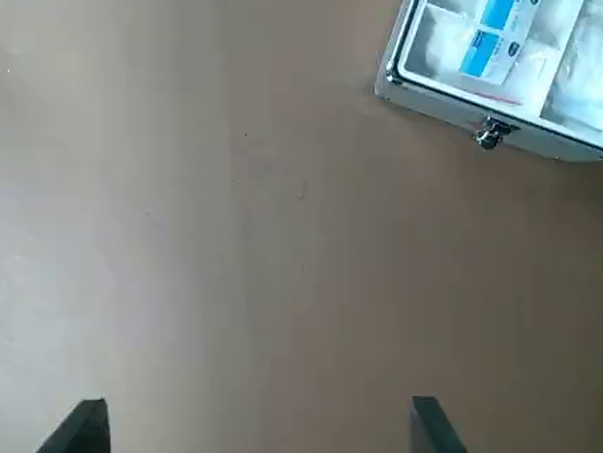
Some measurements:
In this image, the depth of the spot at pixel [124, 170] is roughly 62.4 centimetres.
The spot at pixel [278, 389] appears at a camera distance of 64.9 centimetres.
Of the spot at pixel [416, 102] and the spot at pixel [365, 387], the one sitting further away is the spot at pixel [365, 387].
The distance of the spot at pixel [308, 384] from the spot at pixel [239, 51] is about 41.7 centimetres.
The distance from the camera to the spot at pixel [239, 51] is 60.5 centimetres.
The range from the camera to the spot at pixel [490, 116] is 50.1 centimetres.
